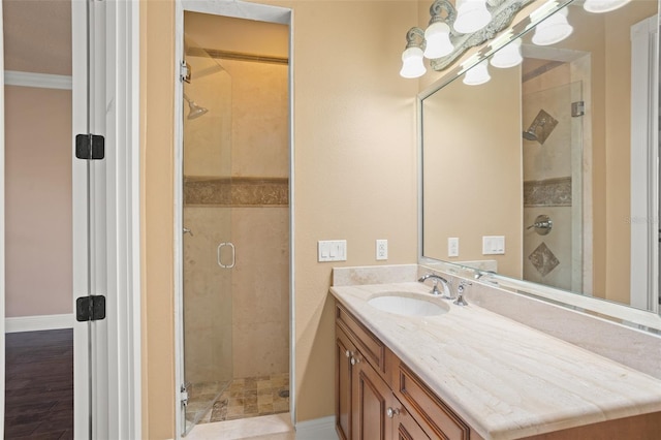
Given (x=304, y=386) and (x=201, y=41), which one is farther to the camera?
(x=201, y=41)

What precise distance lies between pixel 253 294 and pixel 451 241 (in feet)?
5.22

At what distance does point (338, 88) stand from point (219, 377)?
84.2 inches

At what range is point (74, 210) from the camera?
1215 mm

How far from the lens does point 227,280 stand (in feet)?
7.95

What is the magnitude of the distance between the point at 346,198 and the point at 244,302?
1.28 meters

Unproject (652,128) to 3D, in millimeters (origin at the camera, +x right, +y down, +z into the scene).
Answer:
(861, -245, 847)

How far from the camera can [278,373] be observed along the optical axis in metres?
2.59

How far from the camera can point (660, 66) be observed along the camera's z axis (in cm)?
83

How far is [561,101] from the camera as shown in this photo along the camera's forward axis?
1119mm

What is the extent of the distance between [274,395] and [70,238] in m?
1.98

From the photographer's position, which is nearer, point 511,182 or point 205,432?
point 511,182

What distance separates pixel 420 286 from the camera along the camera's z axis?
1845 mm

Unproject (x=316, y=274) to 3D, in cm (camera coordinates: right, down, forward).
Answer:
(-8, 32, 186)

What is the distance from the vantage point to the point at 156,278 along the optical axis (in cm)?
160

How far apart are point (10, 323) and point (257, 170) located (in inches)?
80.2

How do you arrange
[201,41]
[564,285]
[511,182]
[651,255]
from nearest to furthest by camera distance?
1. [651,255]
2. [564,285]
3. [511,182]
4. [201,41]

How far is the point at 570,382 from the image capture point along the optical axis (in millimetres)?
798

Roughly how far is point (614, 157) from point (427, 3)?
57.7 inches

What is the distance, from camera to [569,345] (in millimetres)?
1021

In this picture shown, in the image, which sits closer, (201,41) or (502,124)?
(502,124)

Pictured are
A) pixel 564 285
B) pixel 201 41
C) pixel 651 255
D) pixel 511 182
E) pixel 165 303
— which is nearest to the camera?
pixel 651 255

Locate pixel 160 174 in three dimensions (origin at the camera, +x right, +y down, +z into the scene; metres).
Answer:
(-0.86, -0.23, 1.60)
